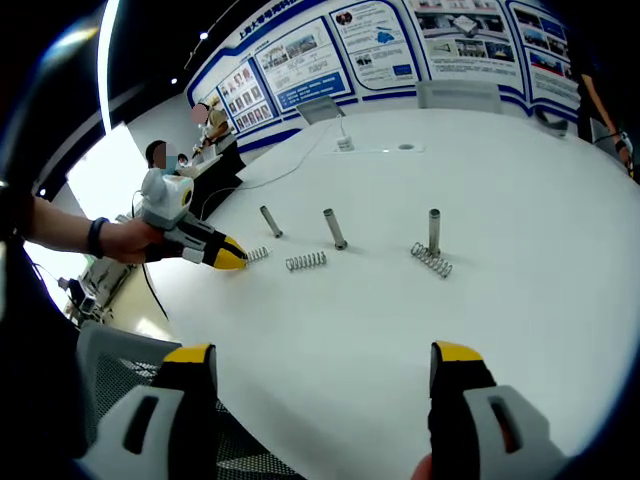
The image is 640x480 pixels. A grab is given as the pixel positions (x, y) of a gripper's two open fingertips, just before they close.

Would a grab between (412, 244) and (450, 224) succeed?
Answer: Yes

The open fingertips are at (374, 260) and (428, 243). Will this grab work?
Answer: No

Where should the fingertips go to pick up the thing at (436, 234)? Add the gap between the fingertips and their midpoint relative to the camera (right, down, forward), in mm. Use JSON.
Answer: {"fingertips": [[418, 232], [449, 233]], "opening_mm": 34, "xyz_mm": [117, -15, 202]}

